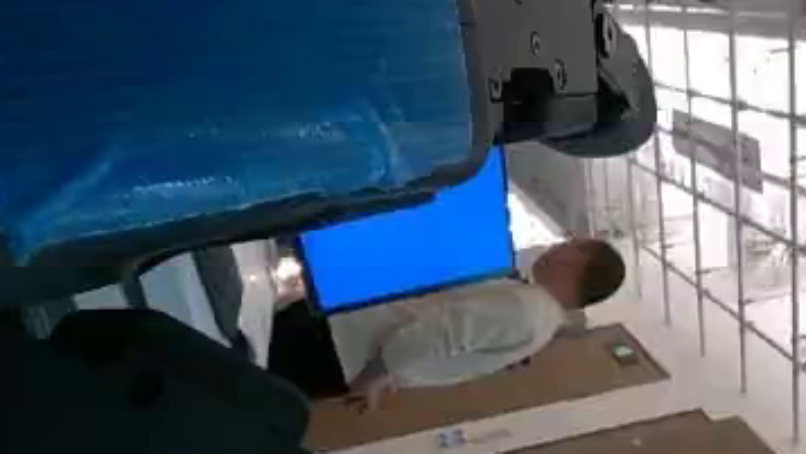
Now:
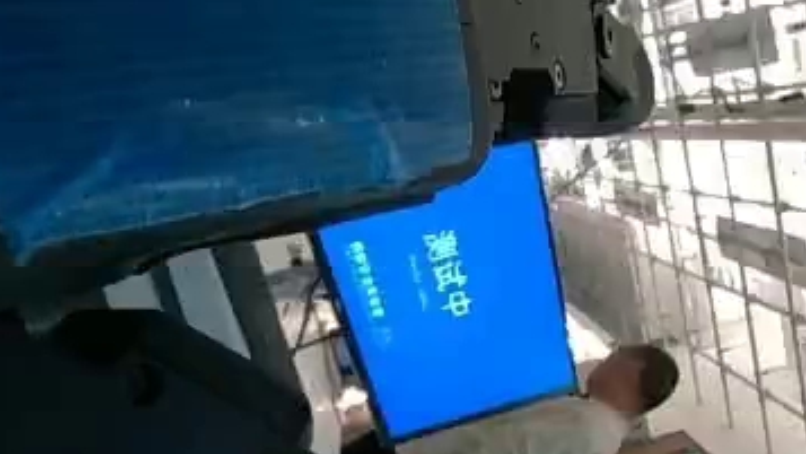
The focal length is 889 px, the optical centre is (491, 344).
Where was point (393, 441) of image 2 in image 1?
[326, 312]
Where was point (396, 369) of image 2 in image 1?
[331, 241]
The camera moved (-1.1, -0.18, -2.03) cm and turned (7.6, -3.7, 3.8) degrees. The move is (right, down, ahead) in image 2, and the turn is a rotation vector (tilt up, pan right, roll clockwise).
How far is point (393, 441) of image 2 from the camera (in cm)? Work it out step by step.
In image 1: (326, 312)
Lens distortion: small
Corrected for the turn = (326, 312) rotated by (-7.6, 3.7, -3.8) degrees = (386, 439)
Shift in x = 386 − 393 = -7 px, too small to triangulate
Estimated depth ≈ 149.6 cm
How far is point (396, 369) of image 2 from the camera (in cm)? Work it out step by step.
In image 1: (331, 241)
Lens distortion: small
Corrected for the turn = (331, 241) rotated by (-7.6, 3.7, -3.8) degrees = (388, 369)
Shift in x = 388 − 396 = -8 px, too small to triangulate
Estimated depth ≈ 142.7 cm
